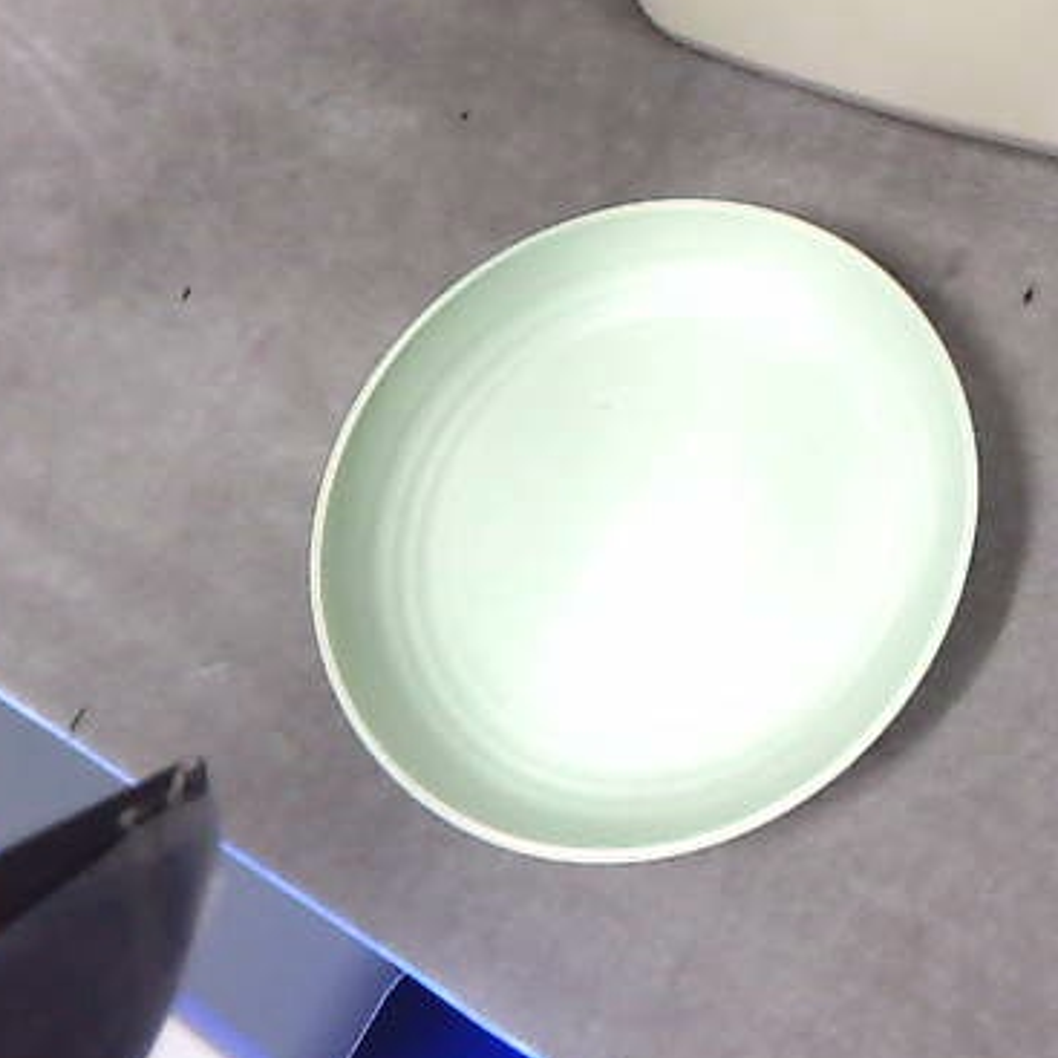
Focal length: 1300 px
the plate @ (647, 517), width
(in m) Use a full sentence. In reality, the plate @ (647, 517) is 0.20 m wide.
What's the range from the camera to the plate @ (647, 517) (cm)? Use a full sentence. Relative to the camera, the plate @ (647, 517) sits at a depth of 38 cm.
